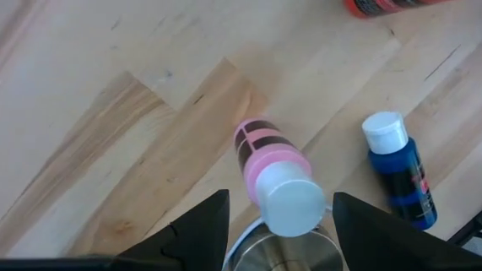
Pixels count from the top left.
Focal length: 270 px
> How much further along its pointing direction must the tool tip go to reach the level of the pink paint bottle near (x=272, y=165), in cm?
Roughly 1.6 centimeters ahead of the tips.
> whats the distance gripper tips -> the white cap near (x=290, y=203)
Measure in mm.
About 3 millimeters.
